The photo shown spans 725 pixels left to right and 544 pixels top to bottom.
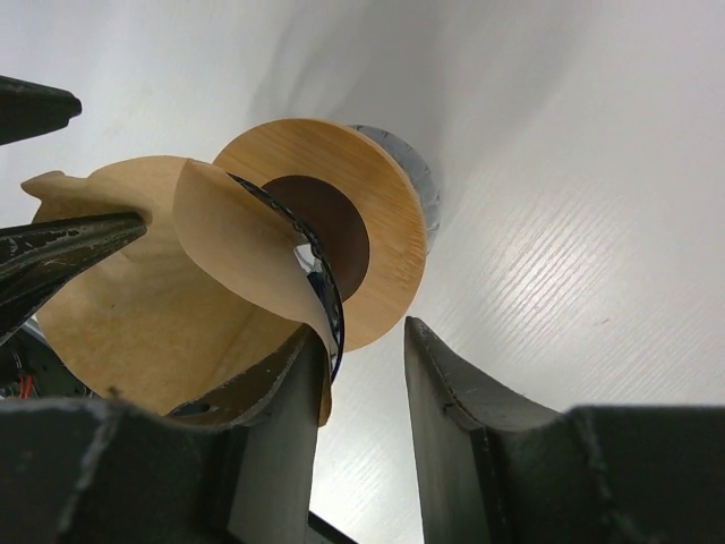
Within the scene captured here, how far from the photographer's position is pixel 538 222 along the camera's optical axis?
291 mm

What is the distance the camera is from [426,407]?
94 millimetres

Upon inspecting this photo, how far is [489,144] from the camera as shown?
0.282 m

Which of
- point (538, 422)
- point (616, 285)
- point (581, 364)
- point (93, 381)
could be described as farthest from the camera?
point (581, 364)

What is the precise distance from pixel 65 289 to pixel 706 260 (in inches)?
13.36

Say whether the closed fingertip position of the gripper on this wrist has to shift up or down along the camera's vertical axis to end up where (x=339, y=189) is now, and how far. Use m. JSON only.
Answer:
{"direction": "up", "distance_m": 0.057}

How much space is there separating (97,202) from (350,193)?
0.341 feet

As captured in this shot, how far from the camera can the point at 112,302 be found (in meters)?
0.166

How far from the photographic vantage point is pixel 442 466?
0.075 m

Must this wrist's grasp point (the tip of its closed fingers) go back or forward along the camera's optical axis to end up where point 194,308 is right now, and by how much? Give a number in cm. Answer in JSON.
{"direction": "forward", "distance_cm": 3.0}

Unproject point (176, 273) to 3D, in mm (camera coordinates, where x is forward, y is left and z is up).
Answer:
(172, 74, 0)

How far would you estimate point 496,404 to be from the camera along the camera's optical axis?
0.076 metres

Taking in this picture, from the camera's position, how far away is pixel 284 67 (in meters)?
0.299

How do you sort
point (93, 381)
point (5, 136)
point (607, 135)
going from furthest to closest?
point (607, 135) > point (93, 381) > point (5, 136)

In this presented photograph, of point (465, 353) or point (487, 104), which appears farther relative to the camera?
point (465, 353)

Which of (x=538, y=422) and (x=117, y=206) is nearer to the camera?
(x=538, y=422)

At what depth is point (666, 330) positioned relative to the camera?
0.293m

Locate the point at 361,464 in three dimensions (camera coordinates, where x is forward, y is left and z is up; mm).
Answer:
(398, 5, -171)

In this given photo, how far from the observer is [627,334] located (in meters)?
0.300

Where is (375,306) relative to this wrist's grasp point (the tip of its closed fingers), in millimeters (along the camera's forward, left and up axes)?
(75, -5, 1)

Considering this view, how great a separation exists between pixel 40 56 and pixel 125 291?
0.975ft

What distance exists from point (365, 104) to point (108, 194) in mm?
194

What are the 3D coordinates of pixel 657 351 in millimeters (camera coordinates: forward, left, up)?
(299, -198, -53)

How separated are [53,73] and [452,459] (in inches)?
16.65

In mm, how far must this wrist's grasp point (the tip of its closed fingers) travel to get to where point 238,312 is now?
65

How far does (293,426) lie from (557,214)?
250 millimetres

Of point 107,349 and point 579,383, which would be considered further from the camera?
point 579,383
